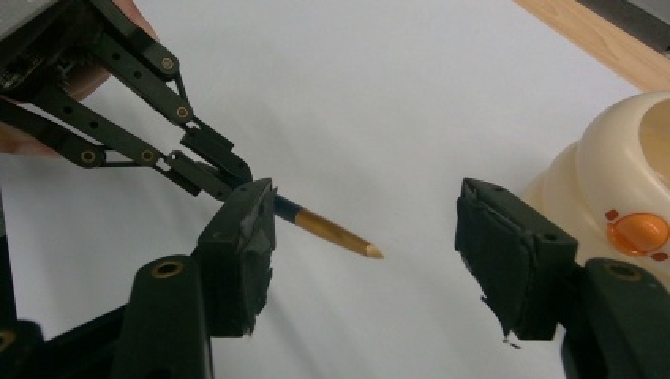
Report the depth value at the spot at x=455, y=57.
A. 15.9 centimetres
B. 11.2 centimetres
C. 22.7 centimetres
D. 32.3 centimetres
D
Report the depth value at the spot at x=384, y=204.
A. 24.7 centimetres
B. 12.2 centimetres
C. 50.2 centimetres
A
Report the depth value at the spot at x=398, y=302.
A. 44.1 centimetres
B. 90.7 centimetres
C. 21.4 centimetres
C
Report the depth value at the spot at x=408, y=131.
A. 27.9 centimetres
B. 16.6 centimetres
A
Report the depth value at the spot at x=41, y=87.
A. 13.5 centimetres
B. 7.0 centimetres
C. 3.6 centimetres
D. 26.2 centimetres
A
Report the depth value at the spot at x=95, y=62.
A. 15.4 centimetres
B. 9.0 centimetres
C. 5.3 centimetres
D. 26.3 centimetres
A
